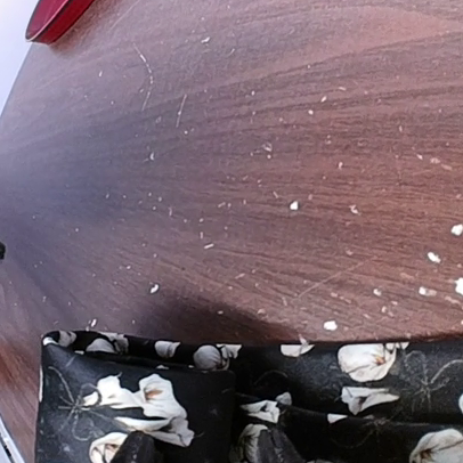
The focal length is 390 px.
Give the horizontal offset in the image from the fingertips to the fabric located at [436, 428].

5.4 centimeters right

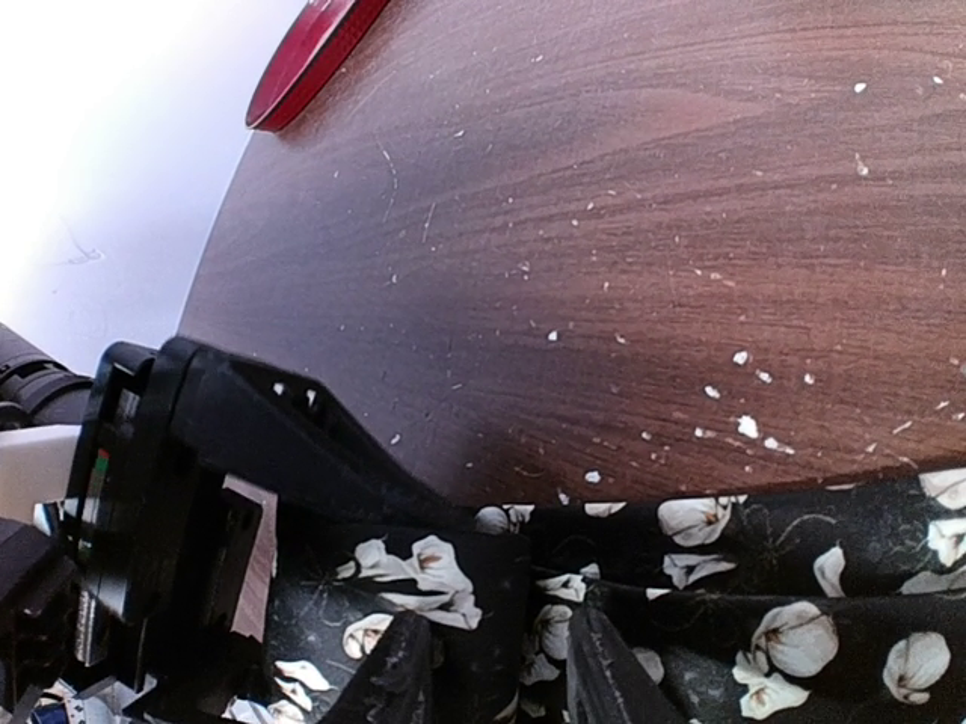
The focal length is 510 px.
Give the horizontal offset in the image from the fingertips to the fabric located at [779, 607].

5.1 centimeters right

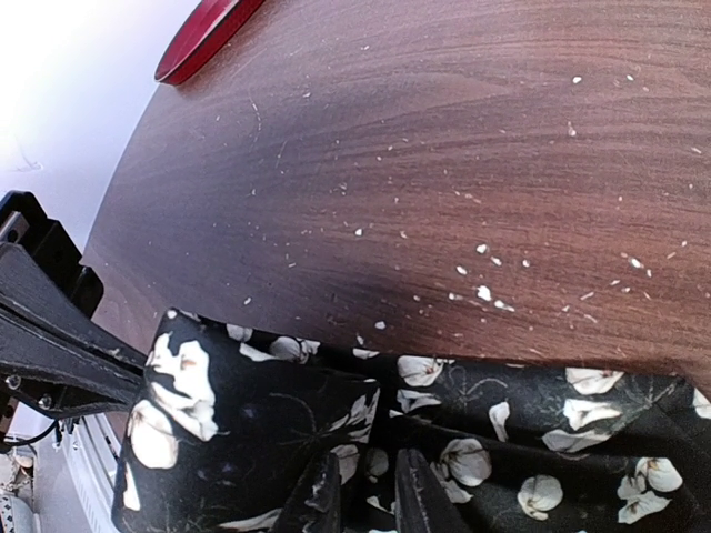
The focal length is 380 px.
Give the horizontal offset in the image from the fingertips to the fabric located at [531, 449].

4.3 centimeters right

